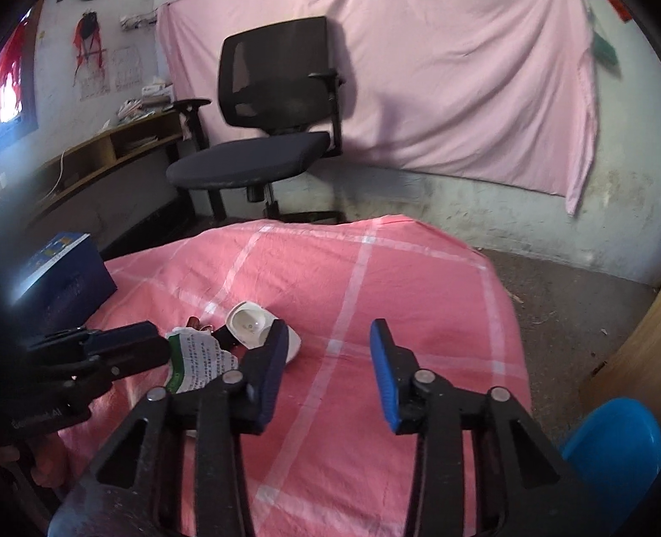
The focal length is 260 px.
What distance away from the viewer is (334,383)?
13.5cm

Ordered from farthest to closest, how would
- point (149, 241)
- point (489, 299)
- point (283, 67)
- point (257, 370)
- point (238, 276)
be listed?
point (149, 241) → point (283, 67) → point (238, 276) → point (489, 299) → point (257, 370)

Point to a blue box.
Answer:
[56, 273]

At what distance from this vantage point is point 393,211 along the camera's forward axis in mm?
1104

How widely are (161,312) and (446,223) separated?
1107mm

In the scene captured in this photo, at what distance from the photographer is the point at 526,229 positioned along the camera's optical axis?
2.969 feet

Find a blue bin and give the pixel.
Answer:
(615,450)

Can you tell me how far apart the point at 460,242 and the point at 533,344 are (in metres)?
0.741

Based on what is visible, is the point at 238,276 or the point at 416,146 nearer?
the point at 238,276

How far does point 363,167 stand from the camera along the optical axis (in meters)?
1.024

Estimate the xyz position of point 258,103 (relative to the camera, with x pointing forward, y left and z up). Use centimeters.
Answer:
(83.1, 27.7, 63.8)

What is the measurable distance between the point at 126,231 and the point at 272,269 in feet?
4.734

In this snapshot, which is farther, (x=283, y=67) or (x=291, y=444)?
(x=283, y=67)

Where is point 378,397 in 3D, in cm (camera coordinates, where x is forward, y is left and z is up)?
(12.4, -2.6, -6.9)

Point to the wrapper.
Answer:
(196, 362)

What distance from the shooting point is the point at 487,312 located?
0.513 ft

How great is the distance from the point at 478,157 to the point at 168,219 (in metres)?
1.664

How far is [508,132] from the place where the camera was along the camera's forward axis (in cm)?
67.9

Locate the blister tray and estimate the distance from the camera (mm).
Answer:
(257, 324), 158 mm

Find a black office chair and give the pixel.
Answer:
(271,131)

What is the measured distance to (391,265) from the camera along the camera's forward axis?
0.195 metres

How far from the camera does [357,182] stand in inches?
42.43
